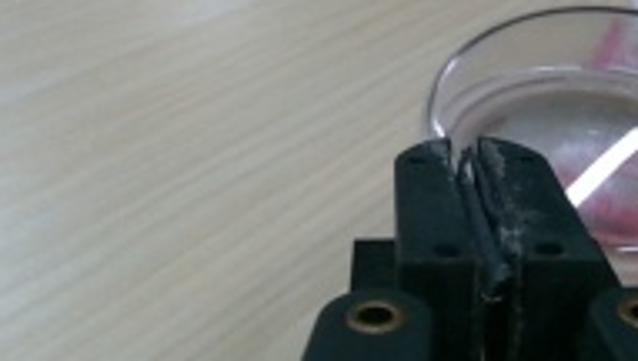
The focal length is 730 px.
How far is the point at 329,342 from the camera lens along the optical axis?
0.069 m

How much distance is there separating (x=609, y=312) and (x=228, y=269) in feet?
0.660

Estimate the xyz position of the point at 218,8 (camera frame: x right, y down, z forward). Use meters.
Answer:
(-0.054, -0.095, 0.403)

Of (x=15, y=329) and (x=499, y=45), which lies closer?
(x=499, y=45)

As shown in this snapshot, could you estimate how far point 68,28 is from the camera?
0.396 meters

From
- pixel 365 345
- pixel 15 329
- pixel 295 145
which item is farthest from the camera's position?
pixel 295 145

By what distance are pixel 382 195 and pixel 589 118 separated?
12.7 cm

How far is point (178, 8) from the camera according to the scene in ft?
1.330

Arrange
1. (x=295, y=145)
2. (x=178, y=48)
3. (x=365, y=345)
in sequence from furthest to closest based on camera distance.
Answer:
(x=178, y=48) → (x=295, y=145) → (x=365, y=345)

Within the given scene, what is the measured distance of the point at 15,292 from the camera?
0.261 meters

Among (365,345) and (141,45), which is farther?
(141,45)

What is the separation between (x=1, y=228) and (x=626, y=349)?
0.860 ft

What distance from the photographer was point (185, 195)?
292 mm

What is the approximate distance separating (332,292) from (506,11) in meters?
0.213

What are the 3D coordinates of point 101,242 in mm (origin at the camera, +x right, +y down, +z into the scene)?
(-77, 22, 276)

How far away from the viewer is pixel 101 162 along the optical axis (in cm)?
31.0

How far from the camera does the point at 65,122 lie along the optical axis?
1.092 ft

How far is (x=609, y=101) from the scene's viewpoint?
0.539 ft

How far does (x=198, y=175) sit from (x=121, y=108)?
2.46 inches

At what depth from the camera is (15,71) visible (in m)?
0.365

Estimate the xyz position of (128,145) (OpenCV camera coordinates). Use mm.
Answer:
(-79, -15, 317)

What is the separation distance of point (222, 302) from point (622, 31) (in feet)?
0.511

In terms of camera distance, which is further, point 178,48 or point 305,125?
point 178,48
